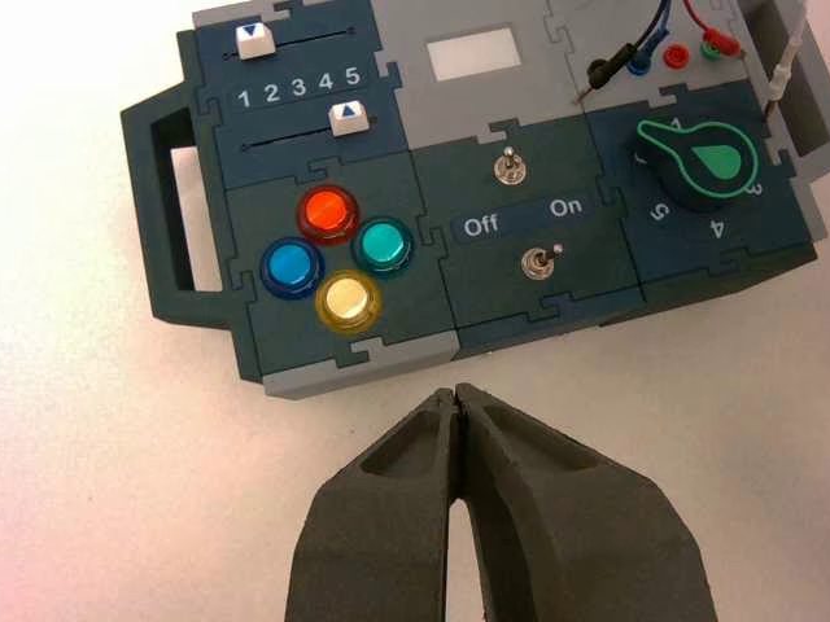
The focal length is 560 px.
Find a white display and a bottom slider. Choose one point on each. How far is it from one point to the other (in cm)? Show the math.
White display: at (474, 55), depth ≈ 31.0 cm
Bottom slider: at (350, 117), depth ≈ 28.5 cm
Gap in the image plane ≈ 7.8 cm
Depth gap = 31.0 - 28.5 = 2.5 cm
Distance = sqrt(gap in the image plane^2 + depth gap^2) = sqrt(7.8^2 + 2.5^2) = 8.2 cm
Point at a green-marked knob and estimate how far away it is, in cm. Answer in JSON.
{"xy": [699, 158], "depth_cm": 28.1}
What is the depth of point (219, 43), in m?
0.305
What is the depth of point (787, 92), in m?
0.324
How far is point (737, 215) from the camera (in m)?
0.297
